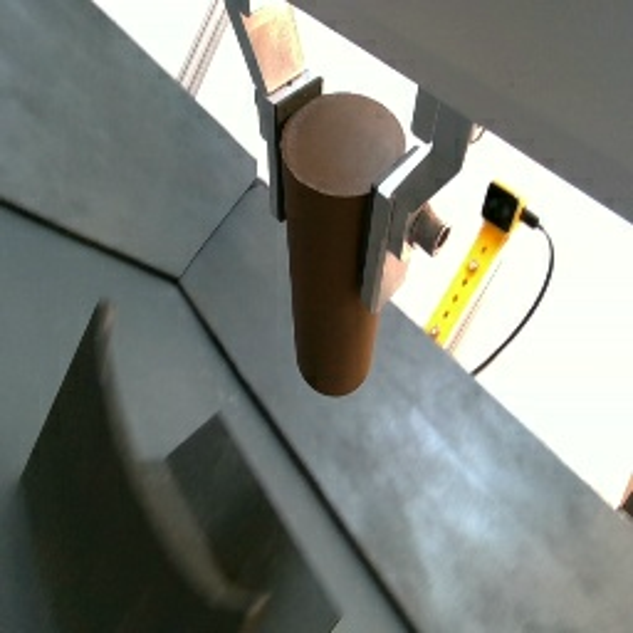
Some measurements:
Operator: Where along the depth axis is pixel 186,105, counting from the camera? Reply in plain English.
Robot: 21.0 inches.
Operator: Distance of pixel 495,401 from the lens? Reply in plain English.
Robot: Its depth is about 15.9 inches.
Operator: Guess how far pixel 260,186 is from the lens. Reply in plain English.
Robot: Roughly 25.0 inches from the viewpoint.
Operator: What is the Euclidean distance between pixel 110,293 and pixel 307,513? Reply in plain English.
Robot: It comes to 9.4 inches.
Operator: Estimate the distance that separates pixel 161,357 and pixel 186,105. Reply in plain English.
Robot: I get 12.3 inches.
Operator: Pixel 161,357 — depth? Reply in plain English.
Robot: I'd estimate 13.6 inches.
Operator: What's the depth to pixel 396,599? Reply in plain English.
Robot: The camera is 11.6 inches from pixel 396,599.
